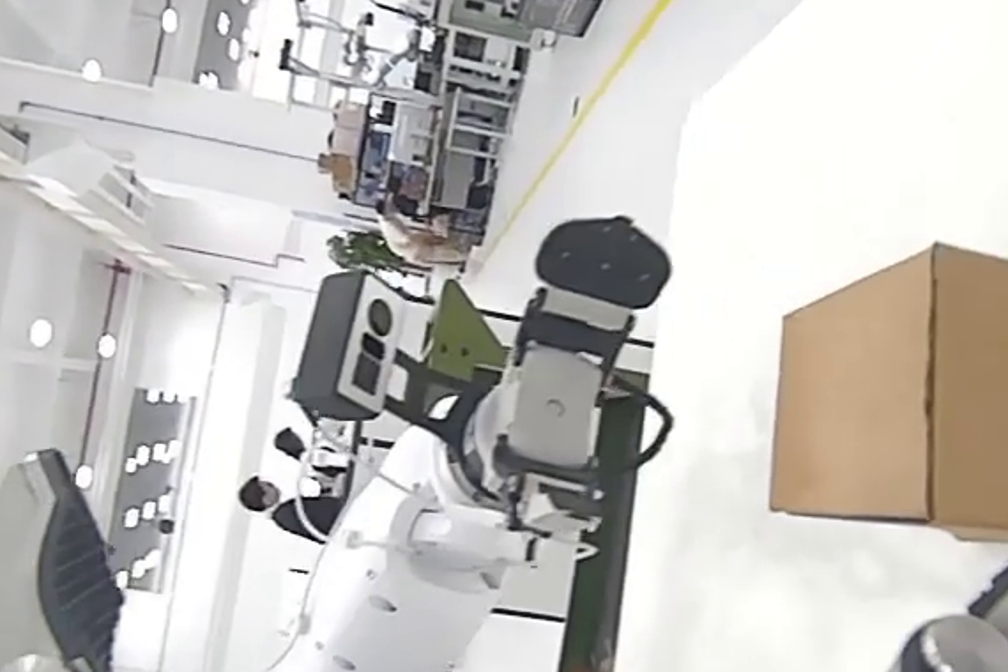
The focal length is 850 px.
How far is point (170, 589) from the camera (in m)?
5.995
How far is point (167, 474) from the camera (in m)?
6.244
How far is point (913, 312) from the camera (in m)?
0.247
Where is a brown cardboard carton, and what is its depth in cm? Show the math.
Position in the image: (955, 386)
Edge pixels: (944, 527), (983, 256)
Size in pixels = √((983 − 944)² + (527 − 256)²) = 274 px
Real size ≈ 8.2 cm
Depth = focal length × real size ÷ size in pixels = 850 × 8.2 ÷ 274 = 25.4 cm
